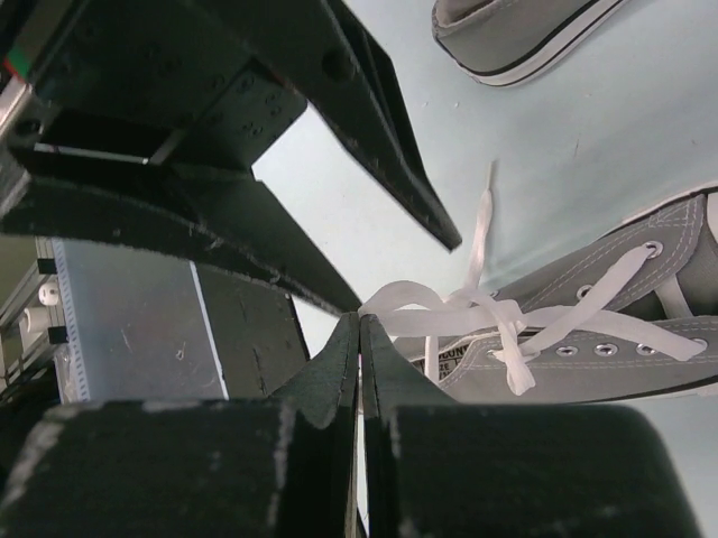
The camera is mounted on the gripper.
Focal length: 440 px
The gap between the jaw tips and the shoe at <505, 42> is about 17.8 cm.
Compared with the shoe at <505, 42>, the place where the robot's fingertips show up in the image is lower.
